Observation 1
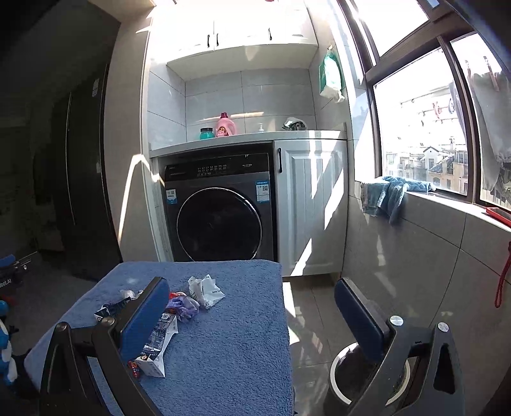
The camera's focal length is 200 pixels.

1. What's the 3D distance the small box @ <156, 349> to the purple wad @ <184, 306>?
4.5 inches
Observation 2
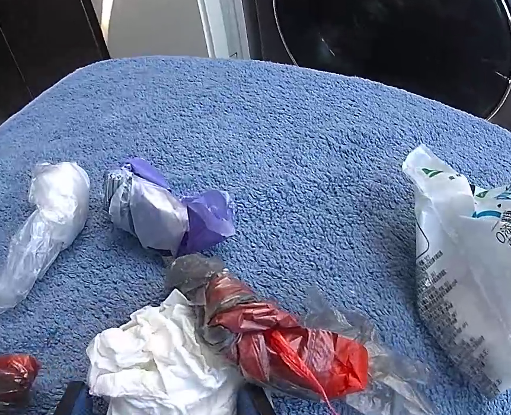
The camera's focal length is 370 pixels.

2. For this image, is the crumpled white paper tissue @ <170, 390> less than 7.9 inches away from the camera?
yes
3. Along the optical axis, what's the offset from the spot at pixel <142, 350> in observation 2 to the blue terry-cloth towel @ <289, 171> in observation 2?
4.3 inches
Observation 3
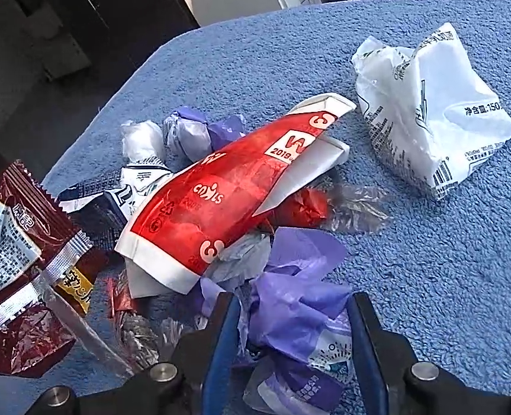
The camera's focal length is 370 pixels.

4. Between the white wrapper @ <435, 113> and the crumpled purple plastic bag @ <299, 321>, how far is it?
4.3 inches
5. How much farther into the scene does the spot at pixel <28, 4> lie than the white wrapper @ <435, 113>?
91.0 inches
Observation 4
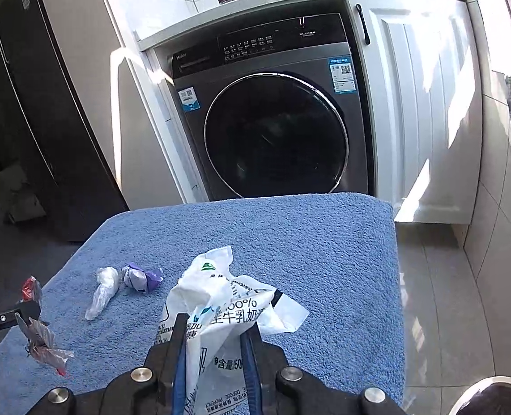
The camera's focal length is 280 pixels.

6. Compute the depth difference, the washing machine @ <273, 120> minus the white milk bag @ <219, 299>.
28.3 inches
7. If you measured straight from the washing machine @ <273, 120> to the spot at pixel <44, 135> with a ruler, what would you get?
48.3 inches
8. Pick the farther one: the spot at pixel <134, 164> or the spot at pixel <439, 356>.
the spot at pixel <134, 164>
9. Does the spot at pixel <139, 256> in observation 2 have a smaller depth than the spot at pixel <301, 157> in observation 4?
yes
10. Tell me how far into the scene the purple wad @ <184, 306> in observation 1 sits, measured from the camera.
14.2 inches
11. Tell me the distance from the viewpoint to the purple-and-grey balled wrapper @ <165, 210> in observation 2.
6.0 inches
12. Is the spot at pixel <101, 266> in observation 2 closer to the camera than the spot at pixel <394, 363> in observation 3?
no
